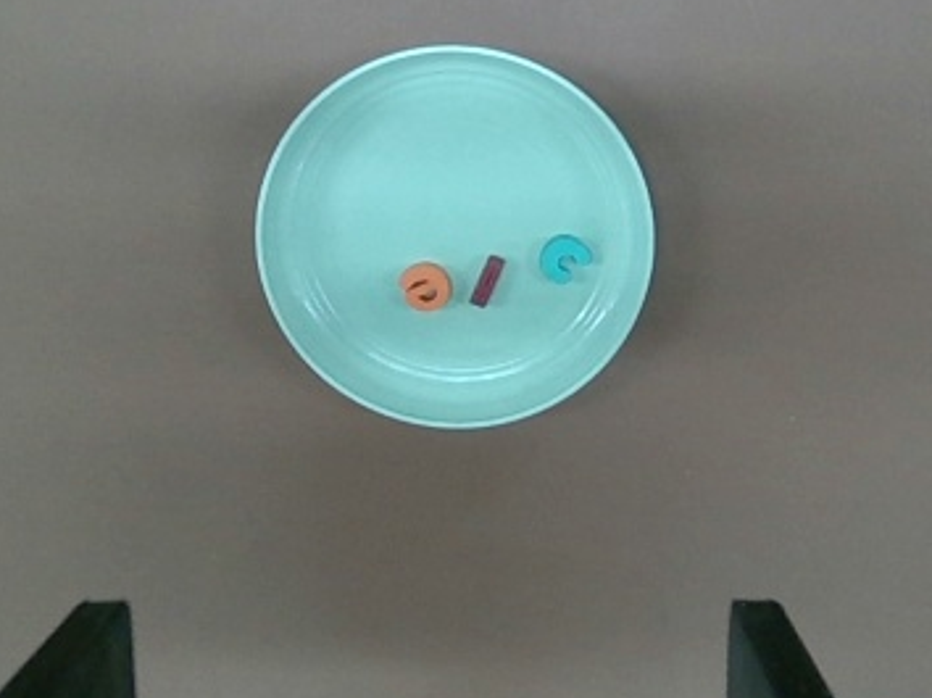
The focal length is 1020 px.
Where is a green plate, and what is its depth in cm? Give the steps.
Location: (451, 159)
Opposite edges: (316, 99), (592, 375)
Span in the image = sqrt((592 - 316)**2 + (375 - 99)**2) = 390 px
Actual span ~ 19.7 cm
Depth = focal length * actual span / span in the image = 1020 * 19.7 / 390 = 51.5 cm
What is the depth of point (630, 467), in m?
0.569
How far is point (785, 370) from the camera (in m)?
0.552
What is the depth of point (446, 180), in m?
0.523
